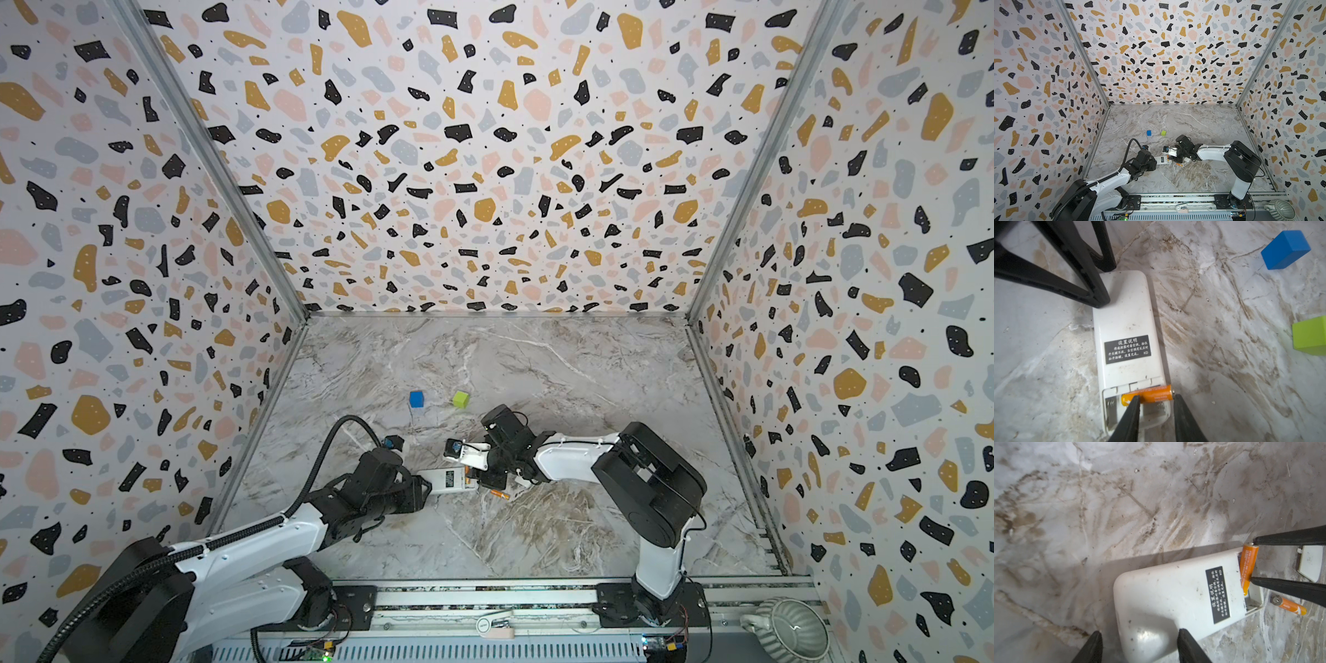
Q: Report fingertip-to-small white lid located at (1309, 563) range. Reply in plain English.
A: I'd put it at 223 mm.
